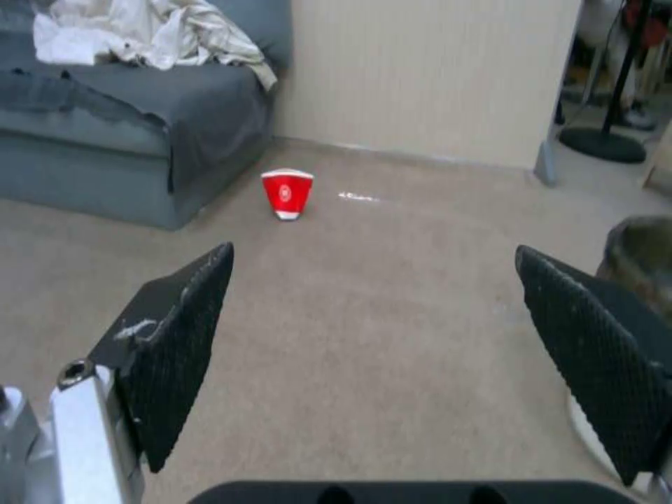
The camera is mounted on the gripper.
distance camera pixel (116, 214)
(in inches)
36.7 inches
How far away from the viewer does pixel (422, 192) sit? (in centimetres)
123.5 centimetres
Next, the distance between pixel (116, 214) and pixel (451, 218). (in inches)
38.8 inches
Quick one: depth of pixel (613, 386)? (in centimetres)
8.2 centimetres
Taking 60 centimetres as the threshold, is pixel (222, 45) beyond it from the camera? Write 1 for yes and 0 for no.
1
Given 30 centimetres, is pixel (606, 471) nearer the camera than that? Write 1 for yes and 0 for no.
0
